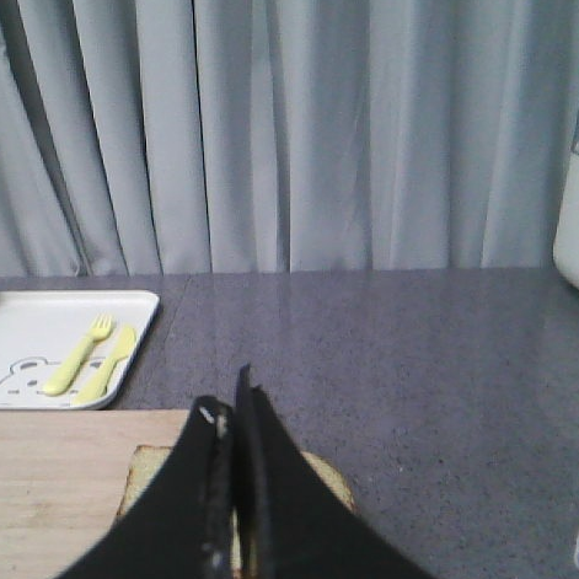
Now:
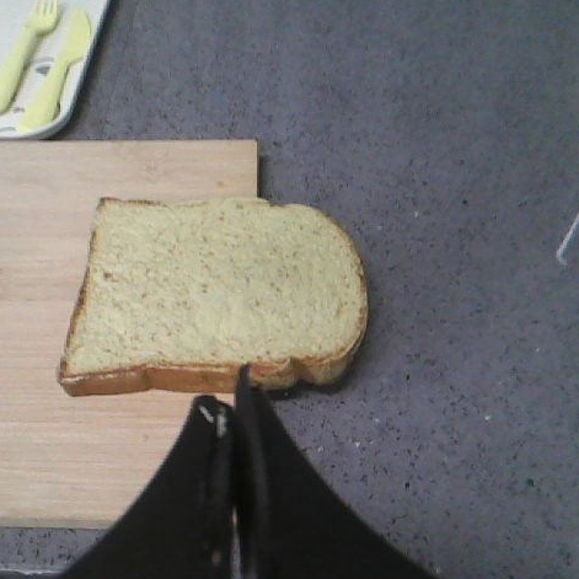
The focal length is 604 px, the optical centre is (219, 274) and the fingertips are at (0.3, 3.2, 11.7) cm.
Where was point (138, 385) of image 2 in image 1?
out of view
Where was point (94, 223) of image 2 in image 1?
[131, 463]
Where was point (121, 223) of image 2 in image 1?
[153, 463]
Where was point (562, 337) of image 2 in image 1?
[536, 569]
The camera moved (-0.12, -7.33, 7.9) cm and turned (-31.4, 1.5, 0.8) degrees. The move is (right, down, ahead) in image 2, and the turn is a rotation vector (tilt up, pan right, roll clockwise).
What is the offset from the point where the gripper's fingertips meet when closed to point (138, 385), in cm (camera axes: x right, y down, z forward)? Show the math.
In image 1: out of view, so can't triangulate
Estimated depth ≈ 27.8 cm
Right of the camera = (x − centre x) × depth ÷ focal length = (138 − 219) × 27.8 ÷ 604 = -3.7 cm
Down from the camera = (y − centre y) × depth ÷ focal length = (385 − 274) × 27.8 ÷ 604 = 5.1 cm
Offset = (right, down, depth) − fingertips = (-3.7, 5.1, 27.8) − (0.3, 3.2, 11.7) = (-4.0, 1.9, 16.1) cm
Between the fingers? no
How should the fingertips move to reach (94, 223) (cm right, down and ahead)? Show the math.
In image 1: (131, 463)
Lens distortion: small
Corrected for the turn = (131, 463) rotated by (31.4, -1.5, -0.8) degrees = (116, 125)
Disparity in y = 125 − 223 = -98 px
Pixels from centre = 125 − 274 = -149 px
Depth = (focal length × move down − pixels from centre × move ahead) ÷ disparity = (604 × (-7.33) − (-149) × 7.9) ÷ (-98) = (-4427.32 − (-1177.1)) ÷ (-98) = -3250.22 ÷ (-98) = 33.2 cm
Right of the camera = (x − centre x) × depth ÷ focal length = (94 − 219) × 33.2 ÷ 604 = -6.9 cm
Down from the camera = (y − centre y) × depth ÷ focal length = (223 − 274) × 33.2 ÷ 604 = -2.8 cm
Offset = (right, down, depth) − fingertips = (-6.9, -2.8, 33.2) − (0.3, 3.2, 11.7) = (-7.2, -6.0, 21.5) cm
Between the fingers? no
